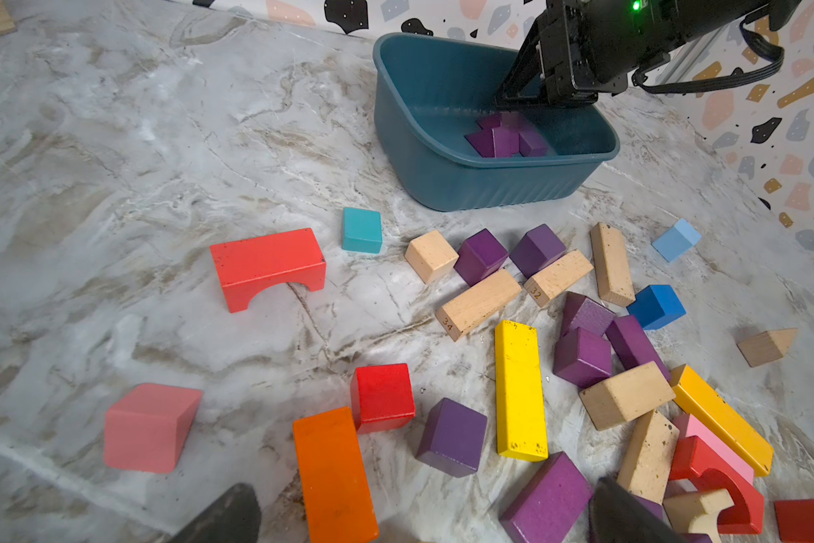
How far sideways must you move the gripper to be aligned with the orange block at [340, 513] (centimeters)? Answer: I need to move sideways to line up with the orange block at [340, 513], and the move is 3.9 centimeters to the left.
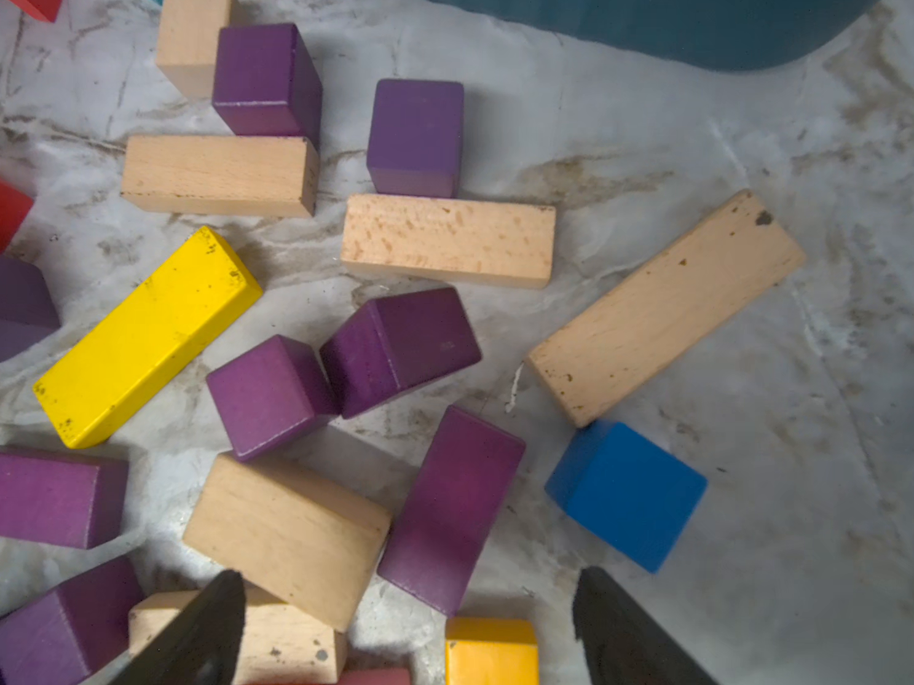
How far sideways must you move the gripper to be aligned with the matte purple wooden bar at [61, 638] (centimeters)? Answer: I need to move sideways to line up with the matte purple wooden bar at [61, 638], and the move is 11.4 centimeters to the left.
